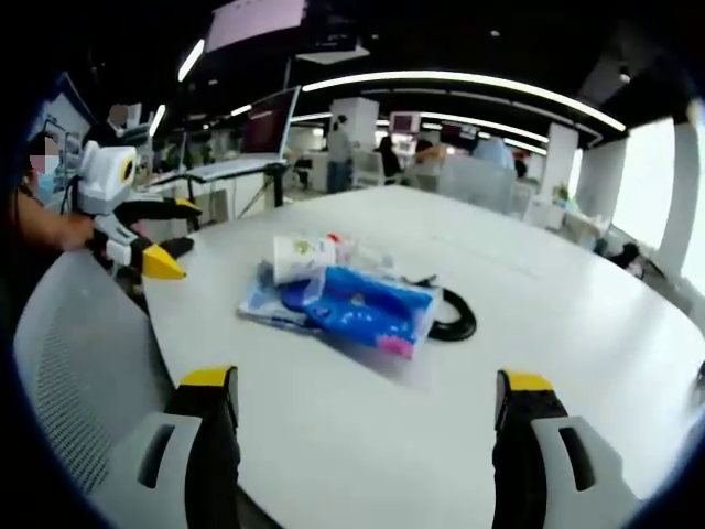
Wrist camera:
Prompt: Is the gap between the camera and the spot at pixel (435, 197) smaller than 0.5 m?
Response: Nope.

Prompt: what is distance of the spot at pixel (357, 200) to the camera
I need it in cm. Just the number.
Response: 81.6

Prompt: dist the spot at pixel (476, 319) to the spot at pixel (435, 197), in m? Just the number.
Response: 0.832

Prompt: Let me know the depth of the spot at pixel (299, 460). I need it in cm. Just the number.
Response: 12.9

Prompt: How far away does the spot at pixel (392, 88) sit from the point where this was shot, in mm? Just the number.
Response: 4364

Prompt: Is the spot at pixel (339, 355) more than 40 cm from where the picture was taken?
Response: Nope.

